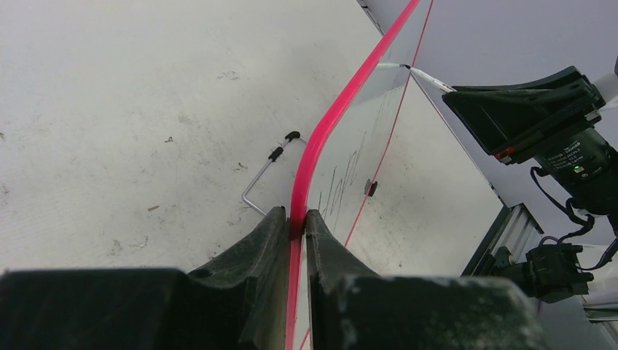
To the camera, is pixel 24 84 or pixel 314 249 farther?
pixel 24 84

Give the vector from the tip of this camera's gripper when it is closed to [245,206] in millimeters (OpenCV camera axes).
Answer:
(-74, 18, 252)

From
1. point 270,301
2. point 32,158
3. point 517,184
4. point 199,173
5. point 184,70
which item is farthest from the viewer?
point 517,184

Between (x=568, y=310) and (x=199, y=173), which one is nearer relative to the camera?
(x=199, y=173)

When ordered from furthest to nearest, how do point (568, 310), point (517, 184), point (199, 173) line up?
point (517, 184), point (568, 310), point (199, 173)

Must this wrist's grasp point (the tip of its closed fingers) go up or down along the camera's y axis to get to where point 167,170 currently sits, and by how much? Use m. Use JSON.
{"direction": "up", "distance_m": 0.027}

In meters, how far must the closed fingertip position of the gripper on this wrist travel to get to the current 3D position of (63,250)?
0.264

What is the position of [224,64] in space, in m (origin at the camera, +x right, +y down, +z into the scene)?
(-0.127, -0.176, 0.482)

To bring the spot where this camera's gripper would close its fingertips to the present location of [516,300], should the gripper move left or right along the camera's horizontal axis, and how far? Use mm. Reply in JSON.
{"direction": "right", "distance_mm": 27}

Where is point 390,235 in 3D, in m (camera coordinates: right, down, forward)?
(0.137, 0.093, 0.520)

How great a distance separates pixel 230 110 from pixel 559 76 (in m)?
0.392

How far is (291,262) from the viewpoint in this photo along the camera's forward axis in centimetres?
13.5

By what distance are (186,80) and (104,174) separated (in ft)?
0.573

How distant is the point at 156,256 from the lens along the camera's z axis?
32.5cm

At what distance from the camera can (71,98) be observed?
34.7 centimetres

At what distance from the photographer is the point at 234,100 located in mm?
465

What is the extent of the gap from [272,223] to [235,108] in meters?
0.374

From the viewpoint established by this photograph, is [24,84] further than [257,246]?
Yes

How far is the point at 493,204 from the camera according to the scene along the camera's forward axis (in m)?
0.748

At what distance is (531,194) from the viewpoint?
0.765 meters

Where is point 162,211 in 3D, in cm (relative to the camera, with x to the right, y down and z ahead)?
(-15.9, 3.6, 34.6)

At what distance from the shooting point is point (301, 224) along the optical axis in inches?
5.03

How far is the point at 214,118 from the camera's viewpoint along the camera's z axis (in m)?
0.433

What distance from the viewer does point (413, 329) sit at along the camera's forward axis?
0.030m

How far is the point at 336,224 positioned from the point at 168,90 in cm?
29.6

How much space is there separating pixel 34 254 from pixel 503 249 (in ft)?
2.483

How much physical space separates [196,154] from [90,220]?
13.7cm
